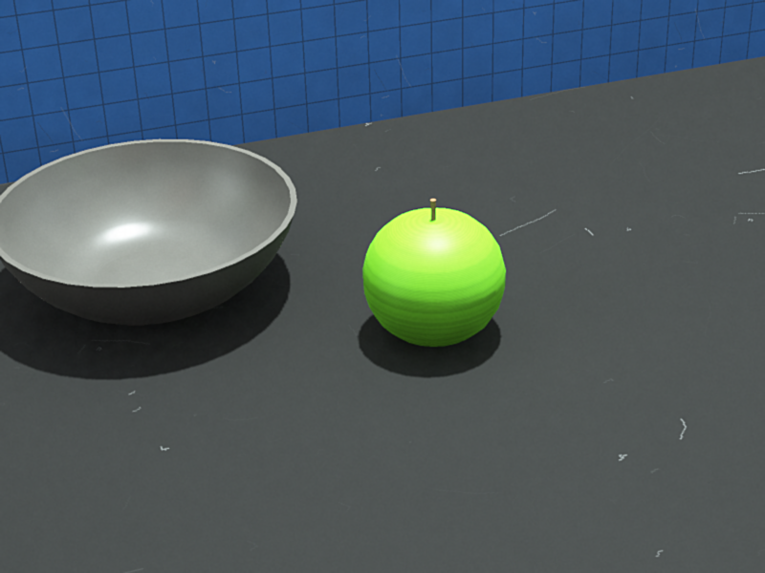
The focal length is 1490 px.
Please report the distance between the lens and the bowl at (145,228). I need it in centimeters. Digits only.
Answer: 79.2
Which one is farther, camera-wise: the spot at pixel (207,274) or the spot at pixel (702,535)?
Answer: spot at pixel (207,274)
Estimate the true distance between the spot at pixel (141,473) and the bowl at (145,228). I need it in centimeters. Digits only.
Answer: 19.8
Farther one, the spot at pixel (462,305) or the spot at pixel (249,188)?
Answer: spot at pixel (249,188)
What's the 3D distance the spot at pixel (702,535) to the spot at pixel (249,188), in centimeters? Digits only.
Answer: 31.3
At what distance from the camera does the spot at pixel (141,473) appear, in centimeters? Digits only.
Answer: 62.9
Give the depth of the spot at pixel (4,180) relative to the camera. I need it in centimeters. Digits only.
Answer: 108.2
